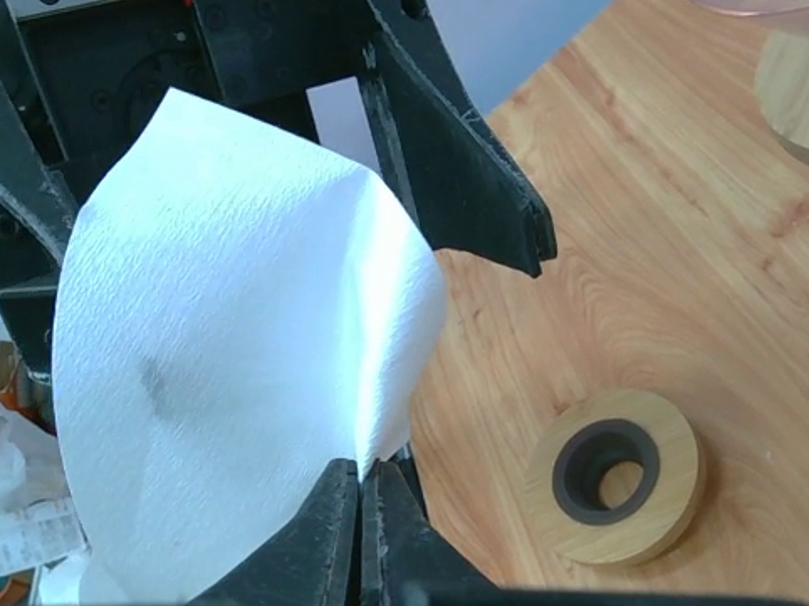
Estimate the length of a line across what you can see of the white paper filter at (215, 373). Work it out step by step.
True size ~ 7.2 cm
Endpoints: (55, 324), (406, 433)
Apparent size = sqrt((406 - 55)**2 + (433 - 324)**2) = 368 px
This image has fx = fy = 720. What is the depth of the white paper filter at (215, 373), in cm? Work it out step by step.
Distance from the camera = focal length * true size / apparent size = 720 * 7.2 / 368 = 14.1 cm
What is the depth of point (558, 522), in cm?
39.3
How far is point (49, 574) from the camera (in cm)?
82.9
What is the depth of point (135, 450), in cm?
14.6
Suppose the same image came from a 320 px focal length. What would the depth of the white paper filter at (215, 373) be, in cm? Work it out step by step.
Distance from the camera = focal length * true size / apparent size = 320 * 7.2 / 368 = 6.3 cm
